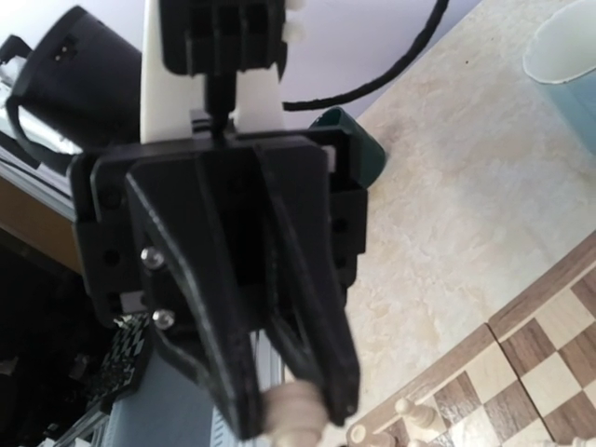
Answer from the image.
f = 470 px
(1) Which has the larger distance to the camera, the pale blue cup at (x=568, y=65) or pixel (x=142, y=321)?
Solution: pixel (x=142, y=321)
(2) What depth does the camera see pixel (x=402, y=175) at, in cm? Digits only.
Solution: 55.4
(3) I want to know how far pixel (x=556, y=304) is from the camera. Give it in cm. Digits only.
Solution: 27.8
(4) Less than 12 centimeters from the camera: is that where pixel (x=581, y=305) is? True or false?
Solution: False.
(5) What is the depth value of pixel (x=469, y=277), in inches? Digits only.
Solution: 15.2
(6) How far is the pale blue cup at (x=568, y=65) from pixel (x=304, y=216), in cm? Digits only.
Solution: 29.7
